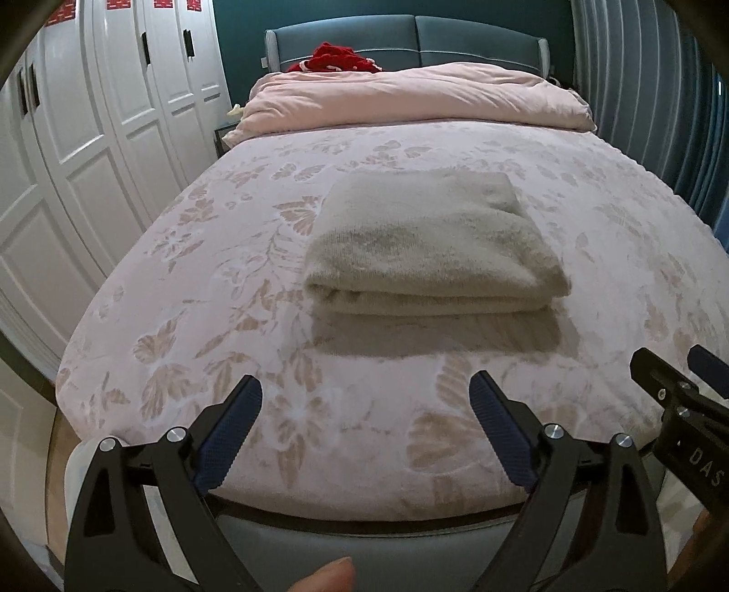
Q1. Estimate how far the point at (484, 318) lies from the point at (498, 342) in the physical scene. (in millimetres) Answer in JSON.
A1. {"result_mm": 29}

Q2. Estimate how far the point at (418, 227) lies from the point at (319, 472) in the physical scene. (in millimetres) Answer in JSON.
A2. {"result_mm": 217}

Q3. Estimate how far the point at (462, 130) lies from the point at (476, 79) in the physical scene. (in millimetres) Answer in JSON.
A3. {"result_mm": 622}

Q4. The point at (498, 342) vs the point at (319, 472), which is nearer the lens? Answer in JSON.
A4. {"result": "point at (319, 472)"}

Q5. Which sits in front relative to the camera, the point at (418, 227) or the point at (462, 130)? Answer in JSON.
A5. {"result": "point at (418, 227)"}

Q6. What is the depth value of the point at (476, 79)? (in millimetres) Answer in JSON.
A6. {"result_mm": 972}

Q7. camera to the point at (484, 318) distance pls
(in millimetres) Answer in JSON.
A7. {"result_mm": 243}

